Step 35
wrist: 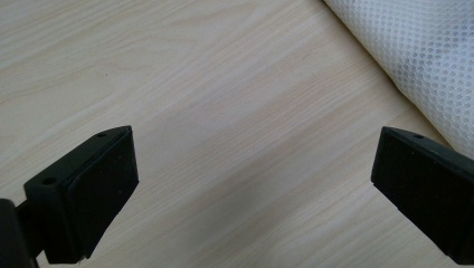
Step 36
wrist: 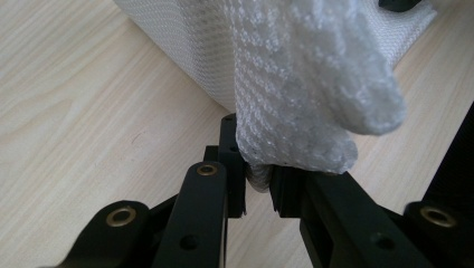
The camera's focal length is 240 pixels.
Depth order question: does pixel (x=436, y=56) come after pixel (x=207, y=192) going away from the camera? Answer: yes
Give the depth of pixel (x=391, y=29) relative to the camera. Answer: 0.197 m
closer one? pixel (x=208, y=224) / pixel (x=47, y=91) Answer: pixel (x=208, y=224)
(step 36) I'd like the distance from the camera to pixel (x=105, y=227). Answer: 0.056 m
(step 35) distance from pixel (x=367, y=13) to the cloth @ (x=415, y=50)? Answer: 0.043 m
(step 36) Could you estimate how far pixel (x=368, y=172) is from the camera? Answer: 0.166 m
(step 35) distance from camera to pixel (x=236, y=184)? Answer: 0.161 m
